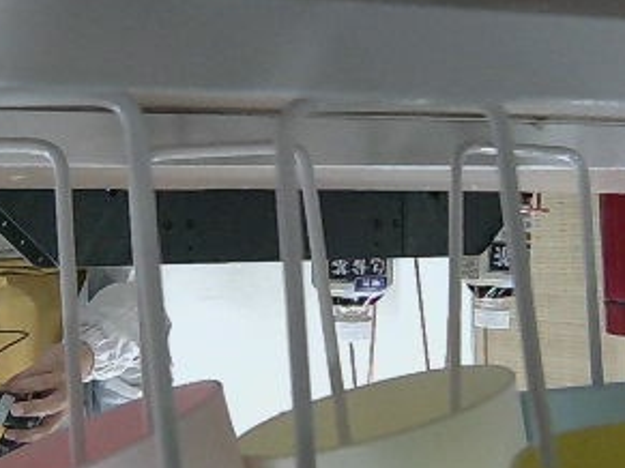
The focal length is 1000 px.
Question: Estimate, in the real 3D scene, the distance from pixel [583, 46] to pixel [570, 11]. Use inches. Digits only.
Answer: 0.2

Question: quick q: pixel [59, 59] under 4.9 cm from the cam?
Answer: No.

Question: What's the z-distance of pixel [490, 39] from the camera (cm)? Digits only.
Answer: 14.7

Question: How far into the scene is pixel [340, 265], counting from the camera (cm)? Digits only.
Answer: 77.6

